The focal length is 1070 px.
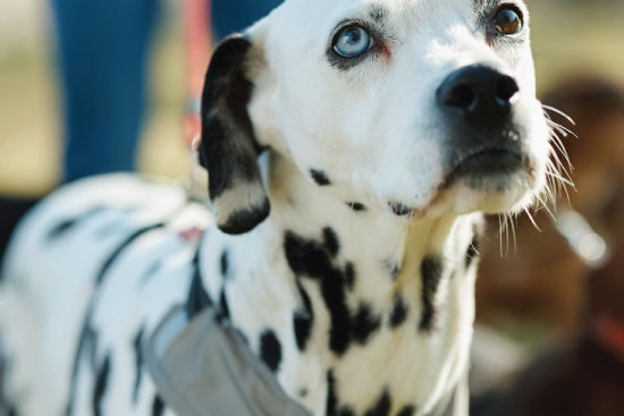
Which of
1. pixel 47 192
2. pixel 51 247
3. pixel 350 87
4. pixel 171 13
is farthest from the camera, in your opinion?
pixel 171 13

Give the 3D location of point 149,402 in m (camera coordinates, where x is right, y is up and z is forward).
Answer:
(-0.31, -0.38, 2.11)

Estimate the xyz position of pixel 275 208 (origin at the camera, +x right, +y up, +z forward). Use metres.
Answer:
(-0.07, 0.00, 1.99)

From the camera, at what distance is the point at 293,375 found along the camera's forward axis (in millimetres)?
1968

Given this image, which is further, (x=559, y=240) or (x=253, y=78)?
(x=559, y=240)

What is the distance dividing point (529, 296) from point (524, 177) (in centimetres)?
369

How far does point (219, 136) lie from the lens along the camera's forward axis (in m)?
1.95

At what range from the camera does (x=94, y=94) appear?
3.48 meters

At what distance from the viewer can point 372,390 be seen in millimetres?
1974

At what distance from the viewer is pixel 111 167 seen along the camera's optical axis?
3584 millimetres

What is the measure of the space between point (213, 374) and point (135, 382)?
263 mm

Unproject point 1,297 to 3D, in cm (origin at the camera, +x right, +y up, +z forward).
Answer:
(-92, -27, 326)

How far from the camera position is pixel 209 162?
1937mm

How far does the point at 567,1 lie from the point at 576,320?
1048 inches

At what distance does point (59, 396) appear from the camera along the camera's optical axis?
2667mm

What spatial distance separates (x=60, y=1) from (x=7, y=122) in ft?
43.9

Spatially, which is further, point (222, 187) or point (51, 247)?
point (51, 247)

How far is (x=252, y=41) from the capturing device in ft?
6.58

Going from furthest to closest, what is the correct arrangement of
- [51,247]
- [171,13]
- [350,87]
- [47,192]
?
[171,13] → [47,192] → [51,247] → [350,87]

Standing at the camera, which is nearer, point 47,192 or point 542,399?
point 542,399

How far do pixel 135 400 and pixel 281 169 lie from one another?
560mm

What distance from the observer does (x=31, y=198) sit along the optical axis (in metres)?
4.30

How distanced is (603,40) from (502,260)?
14.2 m
